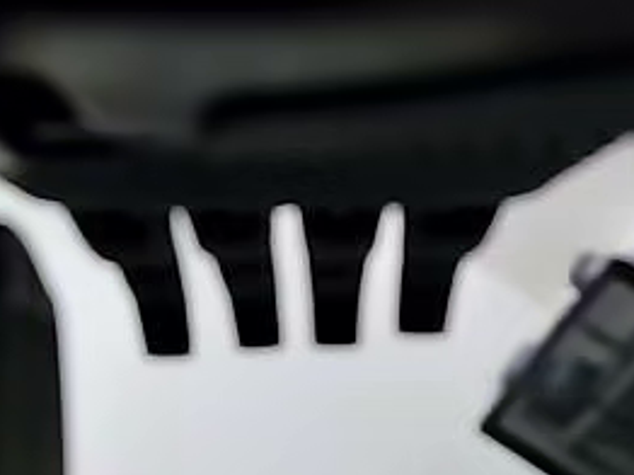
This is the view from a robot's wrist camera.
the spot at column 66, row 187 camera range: 7 centimetres
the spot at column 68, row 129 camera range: 6 centimetres
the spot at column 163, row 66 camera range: 5 centimetres
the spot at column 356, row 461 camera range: 105 centimetres
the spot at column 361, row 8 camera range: 5 centimetres
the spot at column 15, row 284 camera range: 7 centimetres
